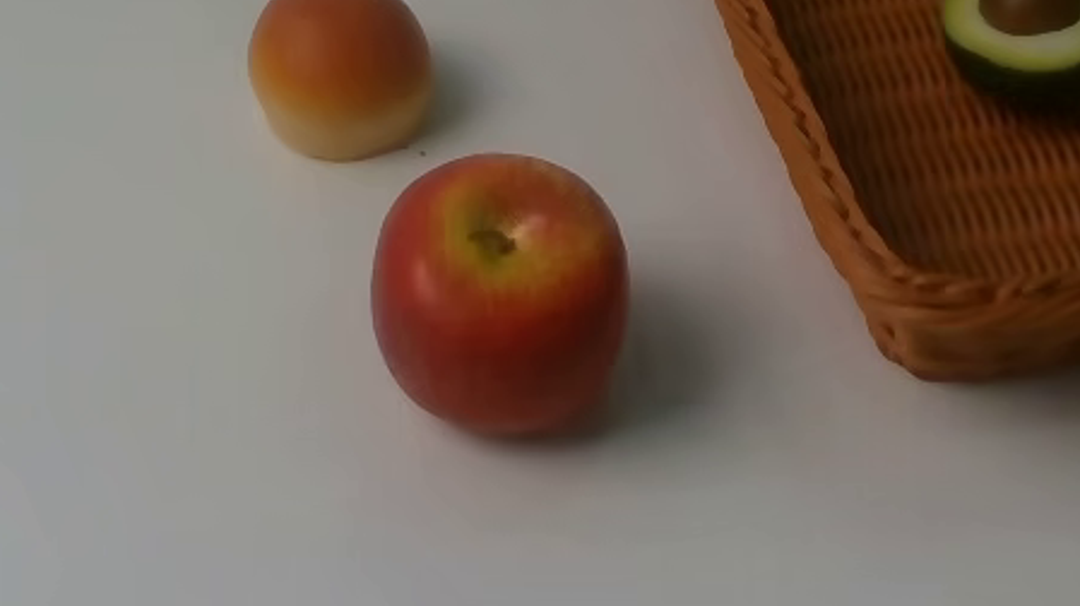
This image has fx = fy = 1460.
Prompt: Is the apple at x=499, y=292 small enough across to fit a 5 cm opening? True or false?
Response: false

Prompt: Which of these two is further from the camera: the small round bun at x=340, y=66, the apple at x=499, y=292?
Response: the small round bun

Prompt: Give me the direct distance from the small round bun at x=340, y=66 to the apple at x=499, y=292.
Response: approx. 14 cm

